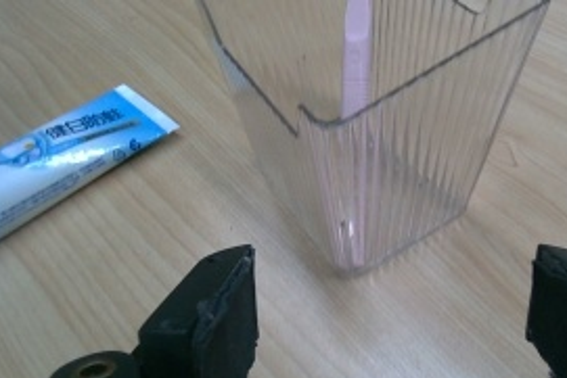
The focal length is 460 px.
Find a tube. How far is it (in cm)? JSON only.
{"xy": [24, 178], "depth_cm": 23.5}
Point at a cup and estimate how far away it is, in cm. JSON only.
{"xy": [373, 126], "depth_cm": 13.8}
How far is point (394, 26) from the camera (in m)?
0.219
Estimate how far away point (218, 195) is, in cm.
25.4
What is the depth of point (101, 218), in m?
0.249
